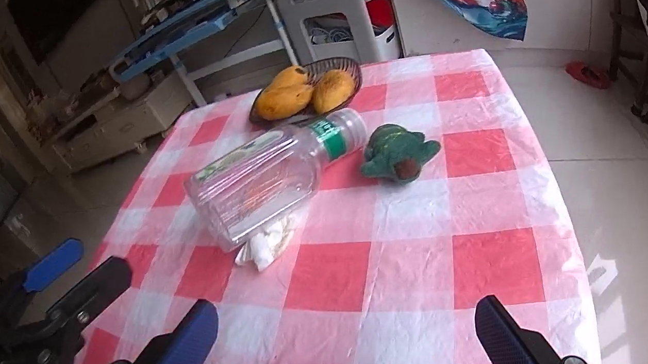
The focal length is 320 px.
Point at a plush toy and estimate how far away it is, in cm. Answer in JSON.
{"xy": [396, 159], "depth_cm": 23.3}
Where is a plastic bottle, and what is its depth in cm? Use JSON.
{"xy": [264, 185], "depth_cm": 22.9}
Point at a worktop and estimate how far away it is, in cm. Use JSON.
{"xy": [398, 357], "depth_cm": 16.1}
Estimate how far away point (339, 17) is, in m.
0.983
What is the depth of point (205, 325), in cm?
9.8
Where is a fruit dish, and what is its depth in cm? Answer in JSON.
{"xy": [349, 68], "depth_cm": 35.3}
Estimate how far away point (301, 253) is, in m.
0.231
